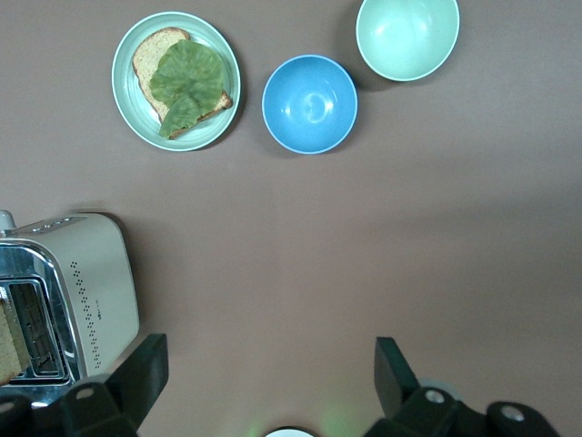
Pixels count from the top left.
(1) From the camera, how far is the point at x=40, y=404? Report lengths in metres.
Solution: 0.496 metres.
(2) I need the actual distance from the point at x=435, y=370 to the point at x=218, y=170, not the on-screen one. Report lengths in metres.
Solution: 0.529 metres.
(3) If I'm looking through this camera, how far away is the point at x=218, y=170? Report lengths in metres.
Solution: 0.581 metres.
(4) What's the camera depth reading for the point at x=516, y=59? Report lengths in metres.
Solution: 0.513 metres.
